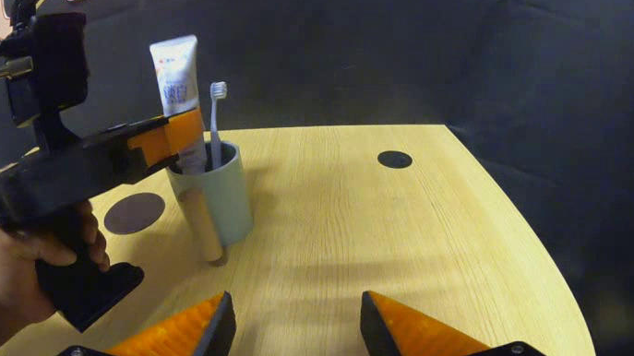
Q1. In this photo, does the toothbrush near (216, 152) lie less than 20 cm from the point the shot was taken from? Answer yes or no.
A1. no

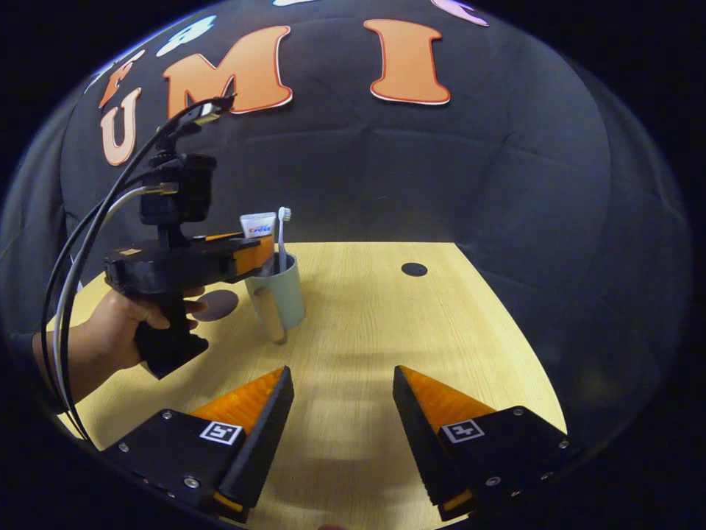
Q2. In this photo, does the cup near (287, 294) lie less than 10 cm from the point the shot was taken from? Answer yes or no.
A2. no

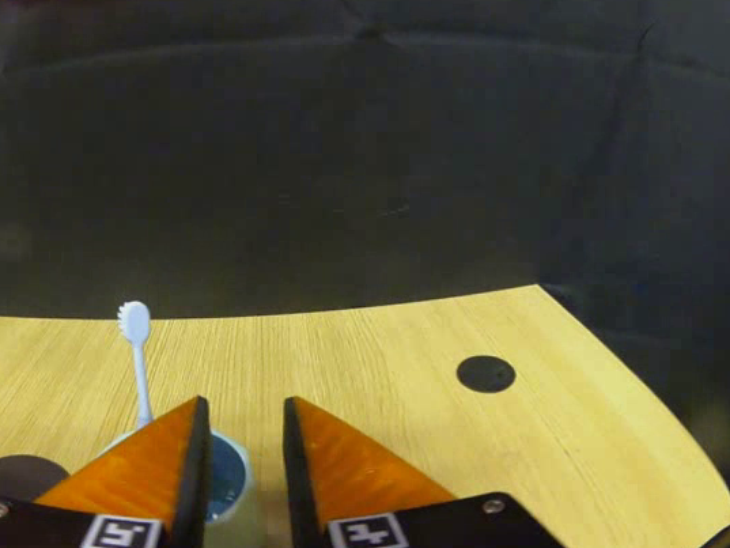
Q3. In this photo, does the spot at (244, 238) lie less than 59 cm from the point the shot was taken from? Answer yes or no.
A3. yes

